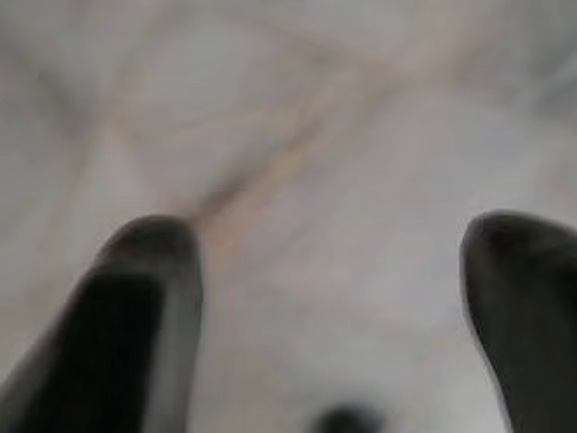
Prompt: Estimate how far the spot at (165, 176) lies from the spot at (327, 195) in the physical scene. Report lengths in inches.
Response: 6.7

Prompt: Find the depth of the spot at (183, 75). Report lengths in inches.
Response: 29.1

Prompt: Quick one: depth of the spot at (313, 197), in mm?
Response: 669

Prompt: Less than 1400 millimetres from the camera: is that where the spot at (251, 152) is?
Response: yes

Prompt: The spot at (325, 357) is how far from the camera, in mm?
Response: 638

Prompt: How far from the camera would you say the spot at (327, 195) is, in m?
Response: 0.666

